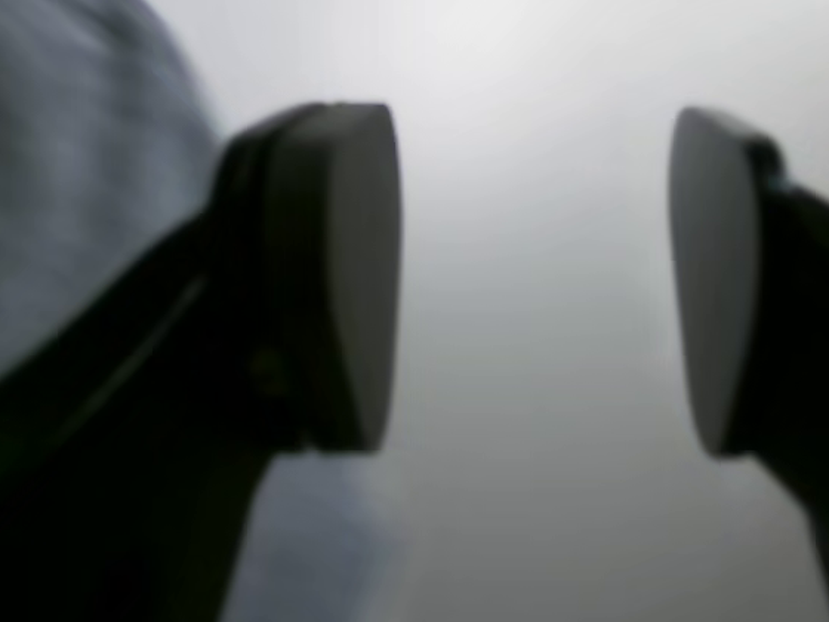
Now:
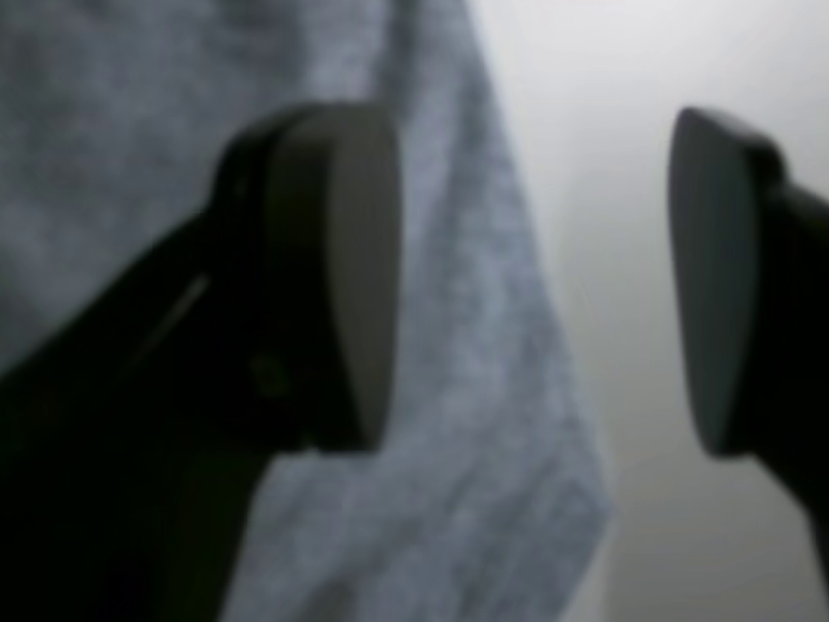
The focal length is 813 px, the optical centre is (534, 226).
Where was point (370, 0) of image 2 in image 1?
[87, 74]
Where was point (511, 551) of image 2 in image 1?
[276, 588]
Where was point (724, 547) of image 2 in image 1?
[501, 557]
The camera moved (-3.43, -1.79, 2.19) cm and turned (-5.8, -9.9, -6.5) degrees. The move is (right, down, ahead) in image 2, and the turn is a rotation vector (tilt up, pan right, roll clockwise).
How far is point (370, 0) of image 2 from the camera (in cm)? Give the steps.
Same point in image 1: (87, 74)
Lens distortion: small
Without the rotation = (87, 74) rotated by (5.8, 9.9, 6.5) degrees = (270, -39)
Disparity in x = 270 - 370 = -100 px
Pixels from centre = 270 - 534 = -264 px
Depth = (focal length * move right - pixels from centre * move ahead) / disparity = (813 * (-3.43) - (-264) * 2.19) / (-100) = (-2788.59 - (-578.16)) / (-100) = -2210.43 / (-100) = 22.1 cm
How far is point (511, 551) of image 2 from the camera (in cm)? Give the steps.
Same point in image 1: (276, 588)
Lens distortion: small
Without the rotation = (276, 588) rotated by (5.8, 9.9, 6.5) degrees = (399, 460)
Disparity in x = 399 - 511 = -112 px
Pixels from centre = 399 - 534 = -135 px
Depth = (focal length * move right - pixels from centre * move ahead) / disparity = (813 * (-3.43) - (-135) * 2.19) / (-112) = (-2788.59 - (-295.65)) / (-112) = -2492.94 / (-112) = 22.3 cm
